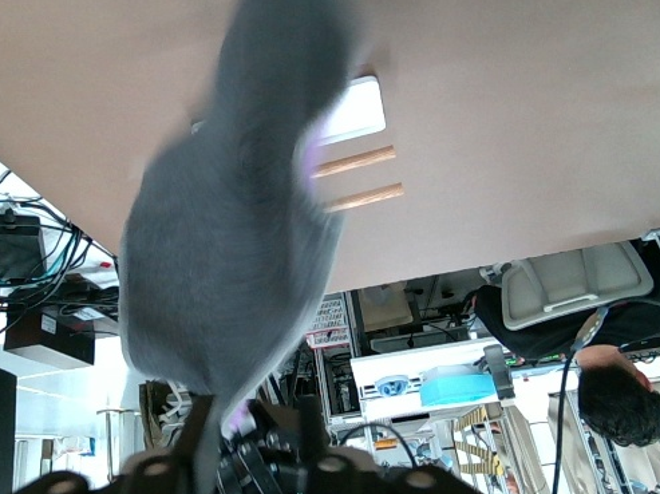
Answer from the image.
Question: How far sideways, vertically and forward or back is the towel at (244, 257) from the tool tip?
Answer: 0.006 m to the left, 0.048 m up and 0.029 m forward to get there.

